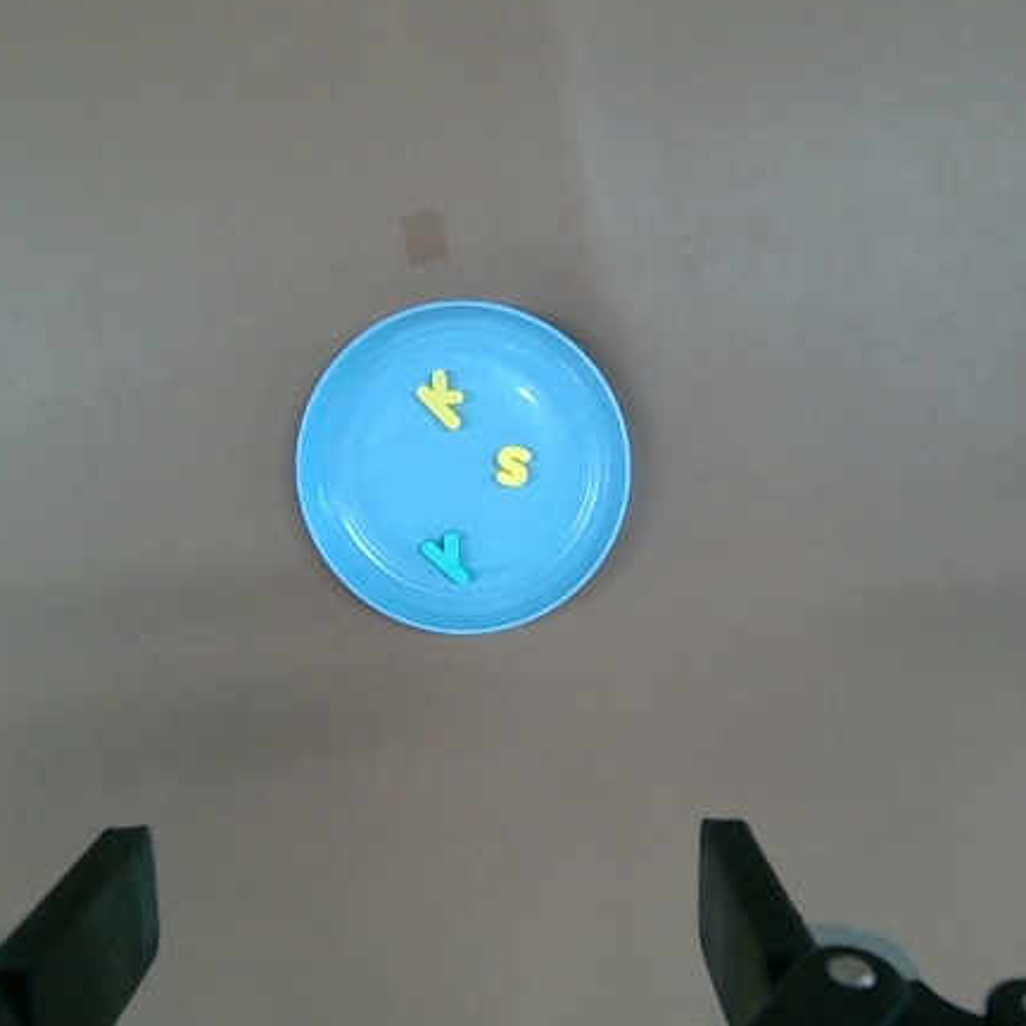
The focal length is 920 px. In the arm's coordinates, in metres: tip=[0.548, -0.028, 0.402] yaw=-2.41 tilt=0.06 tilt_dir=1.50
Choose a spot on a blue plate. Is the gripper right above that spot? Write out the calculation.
Blue plate: pixel (469, 511)
Spot straight below the gripper: (500, 510)
Error right in the image ≈ -0.019 m
Error up in the image ≈ 0.000 m
Image right, in the arm's axes = (cos(yaw), sin(yaw)) = (cos(-2.41), sin(-2.41)) = (-0.744, -0.668)
Image up, in the arm's axes = (-sin(yaw), cos(yaw)) = (0.668, -0.744)
Move = error right · image right + error up · image up = -0.019 · (-0.744, -0.668) + 0.000 · (0.668, -0.744) = (0.014, 0.013) m
Target = tip + move = (0.548, -0.028) + (0.014, 0.013) = (0.562, -0.015) m
Length of the move = √(0.014² + 0.013²) = 0.019 m
Lined up (within 0.02 m)? 0.019 < 0.02, so yes
